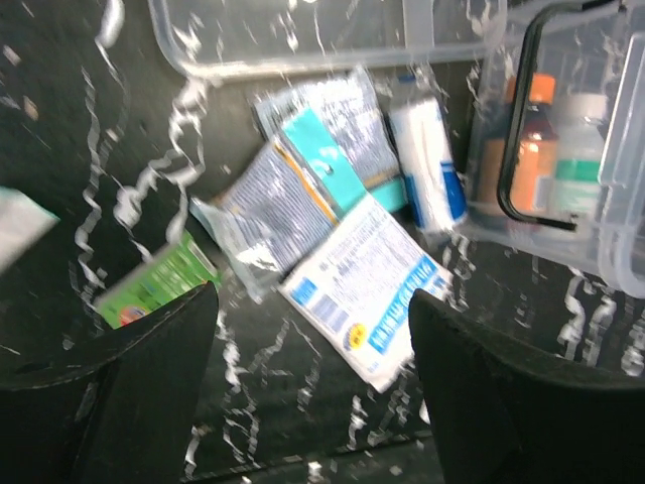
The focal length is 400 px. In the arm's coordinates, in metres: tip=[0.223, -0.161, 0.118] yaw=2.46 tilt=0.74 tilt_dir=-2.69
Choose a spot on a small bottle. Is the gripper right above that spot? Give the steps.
Small bottle: at (578, 115)
Spot straight below the gripper: (259, 248)
Gap right in the picture ≈ 0.208 m
Gap up in the picture ≈ 0.079 m
Picture right, in the arm's axes = (cos(yaw), sin(yaw)) = (cos(2.46), sin(2.46)) = (-0.777, 0.630)
Picture up, in the arm's axes = (-sin(yaw), cos(yaw)) = (-0.630, -0.777)
Move = gap right × picture right + gap up × picture up = 0.208 × (-0.777, 0.630) + 0.079 × (-0.630, -0.777) = (-0.211, 0.070) m
Goal = tip + move = (0.223, -0.161) + (-0.211, 0.070) = (0.012, -0.091) m
Distance to move = √((-0.211)² + 0.070²) = 0.222 m
Lined up (within 0.02 m)? 0.222 ≥ 0.02, so no
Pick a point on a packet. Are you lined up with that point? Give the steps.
Packet: at (353, 289)
Spot straight below the gripper: (259, 248)
Gap right in the picture ≈ 0.060 m
Gap up in the picture ≈ -0.033 m
Picture right, in the arm's axes = (cos(yaw), sin(yaw)) = (cos(2.46), sin(2.46)) = (-0.777, 0.630)
Picture up, in the arm's axes = (-sin(yaw), cos(yaw)) = (-0.630, -0.777)
Move = gap right × picture right + gap up × picture up = 0.060 × (-0.777, 0.630) + (-0.033) × (-0.630, -0.777) = (-0.026, 0.063) m
Goal = tip + move = (0.223, -0.161) + (-0.026, 0.063) = (0.197, -0.098) m
Distance to move = √((-0.026)² + 0.063²) = 0.068 m
Lined up (within 0.02 m)? 0.068 ≥ 0.02, so no
